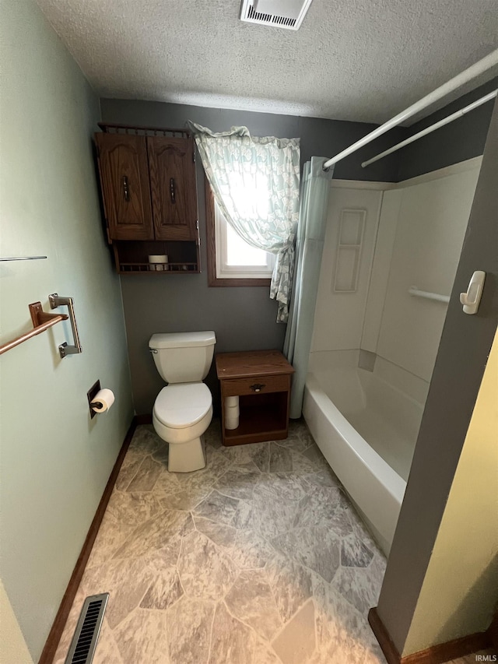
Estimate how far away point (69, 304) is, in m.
1.110
